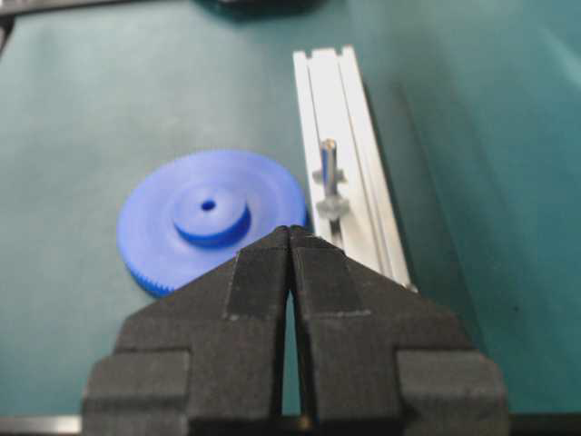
Find the distance between the spot at (402, 413) and the camera. Answer in cm. Number only.
7.6
Which of the spot at (186, 376) and the spot at (68, 395) is the camera farther from?
spot at (68, 395)
what depth is the gear at (210, 218) at
Answer in cm. Number only.
42.5
distance the gear at (210, 218) and the spot at (394, 354)
Answer in cm. Number only.
35.1
Who is nearer to the camera, the spot at (155, 184) or the spot at (394, 354)?
spot at (394, 354)
Looking at this photo, what's the depth of the spot at (108, 254)? Answer in cm. Number only.
44.2
Using depth, how far is the spot at (402, 413) from the spot at (268, 184)? Answer in cm. Number only.
38.1
Checking: how far is the spot at (268, 184) from my camera right now? Answer in cm. Number only.
45.1
